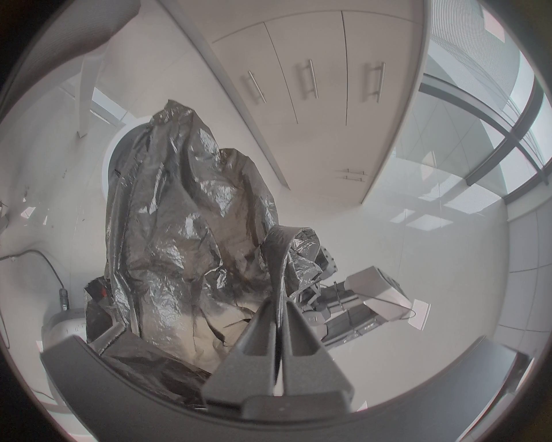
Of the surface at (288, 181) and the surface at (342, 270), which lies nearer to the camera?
The surface at (342, 270)
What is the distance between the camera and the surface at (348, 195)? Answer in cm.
114.5 cm
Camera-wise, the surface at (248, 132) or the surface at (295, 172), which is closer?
The surface at (248, 132)
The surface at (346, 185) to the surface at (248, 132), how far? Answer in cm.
76.4 cm
